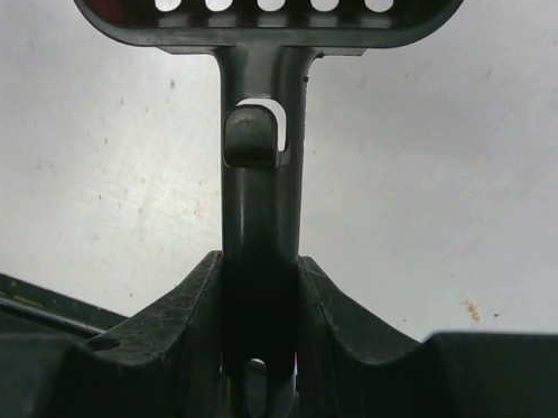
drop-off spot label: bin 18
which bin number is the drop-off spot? the drop-off spot is bin 18.
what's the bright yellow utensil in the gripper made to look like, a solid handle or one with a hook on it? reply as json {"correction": "the utensil is black, not yellow", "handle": "it has a cutout with a tab or hook in it"}
What is the depth separation between the black slotted scoop near (262, 164) and the spot at (56, 5), the farther of the two? In centimetres, please. Answer in a sentence. With the black slotted scoop near (262, 164) set to zero depth, the spot at (56, 5) sits at 23.6 centimetres.
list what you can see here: black slotted utensil, gripper fingers, pale marked surface
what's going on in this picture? a gripper's two dark fingers are holding a utensil by its handle above a pale, speckled surface.
